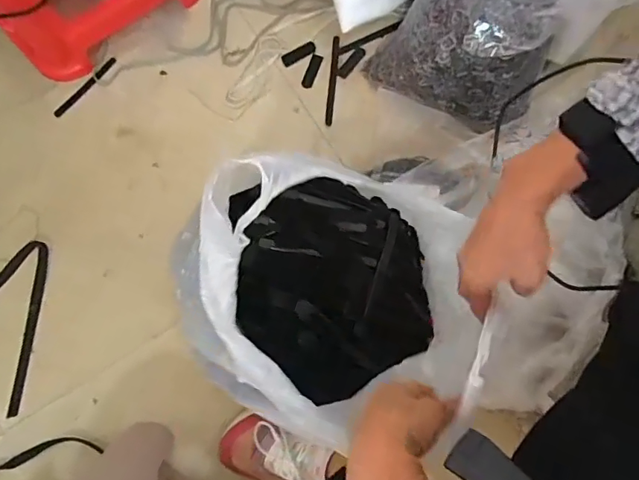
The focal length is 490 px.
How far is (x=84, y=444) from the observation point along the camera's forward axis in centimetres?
66.1

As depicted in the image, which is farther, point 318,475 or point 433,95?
point 433,95

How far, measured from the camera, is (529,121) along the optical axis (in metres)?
0.621

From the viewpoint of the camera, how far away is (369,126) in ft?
2.369

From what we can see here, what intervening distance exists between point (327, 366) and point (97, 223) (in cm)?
41.9

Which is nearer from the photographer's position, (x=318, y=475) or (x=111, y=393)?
(x=318, y=475)

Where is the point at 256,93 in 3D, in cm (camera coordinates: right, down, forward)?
(-9.5, -22.1, 74.1)

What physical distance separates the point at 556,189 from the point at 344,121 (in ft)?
1.407

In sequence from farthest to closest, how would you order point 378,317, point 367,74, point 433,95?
point 367,74 > point 433,95 > point 378,317

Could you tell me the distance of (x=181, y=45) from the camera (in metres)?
0.773

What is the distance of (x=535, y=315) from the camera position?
553 mm

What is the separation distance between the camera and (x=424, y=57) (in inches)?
25.44

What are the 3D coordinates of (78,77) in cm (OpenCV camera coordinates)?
(-37.6, -25.4, 76.4)

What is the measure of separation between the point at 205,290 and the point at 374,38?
1.680ft

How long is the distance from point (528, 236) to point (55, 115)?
70.9 centimetres

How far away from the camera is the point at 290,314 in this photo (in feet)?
1.649

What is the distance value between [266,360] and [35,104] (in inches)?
24.12

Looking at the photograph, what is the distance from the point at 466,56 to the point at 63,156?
1.935 ft

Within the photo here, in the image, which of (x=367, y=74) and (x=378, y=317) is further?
(x=367, y=74)

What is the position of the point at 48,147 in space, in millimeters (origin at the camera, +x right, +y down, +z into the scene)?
(-409, -139, 740)

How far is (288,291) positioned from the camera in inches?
19.99

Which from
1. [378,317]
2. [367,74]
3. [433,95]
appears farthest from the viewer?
[367,74]

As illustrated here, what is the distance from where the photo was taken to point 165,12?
0.777 m
